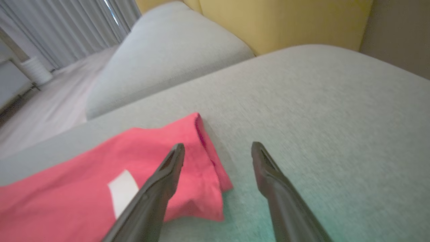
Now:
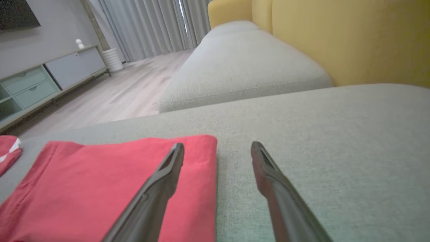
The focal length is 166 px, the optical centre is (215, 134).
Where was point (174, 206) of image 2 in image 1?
[62, 228]
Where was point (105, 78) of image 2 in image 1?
[34, 94]
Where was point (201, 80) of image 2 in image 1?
[124, 77]
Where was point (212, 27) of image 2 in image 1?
[143, 13]
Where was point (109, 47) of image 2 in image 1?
[27, 56]
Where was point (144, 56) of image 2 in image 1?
[75, 59]
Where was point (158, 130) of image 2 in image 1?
[68, 146]
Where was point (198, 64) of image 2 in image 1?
[121, 59]
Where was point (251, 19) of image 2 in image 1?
[182, 0]
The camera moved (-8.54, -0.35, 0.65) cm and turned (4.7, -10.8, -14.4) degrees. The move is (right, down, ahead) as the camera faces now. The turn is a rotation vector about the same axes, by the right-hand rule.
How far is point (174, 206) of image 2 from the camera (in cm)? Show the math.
Match in image 1: (62, 228)
Lens distortion: too large to triangulate
Depth by eye ~ 14.7 cm
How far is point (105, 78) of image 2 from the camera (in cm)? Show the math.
Match in image 1: (34, 94)
Lens distortion: too large to triangulate
Depth by eye ~ 263.3 cm
